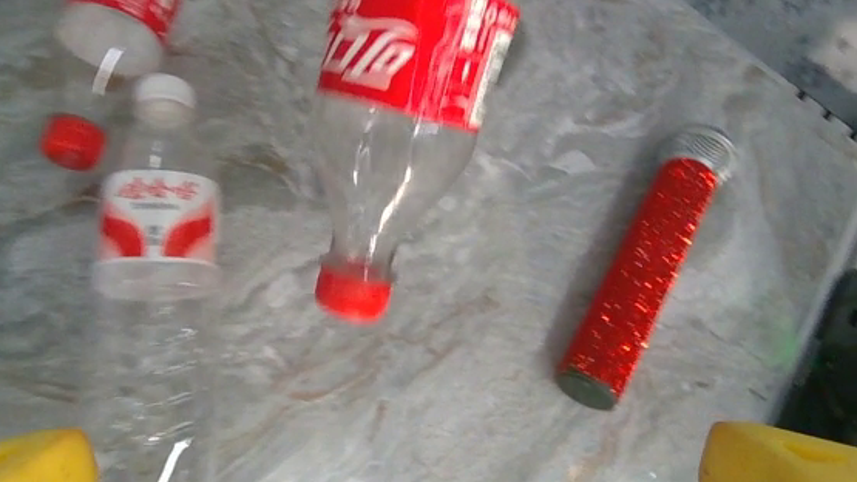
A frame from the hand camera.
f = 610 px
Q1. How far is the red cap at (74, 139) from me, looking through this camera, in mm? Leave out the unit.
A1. 324

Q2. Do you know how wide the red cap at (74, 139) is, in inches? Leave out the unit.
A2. 1.2

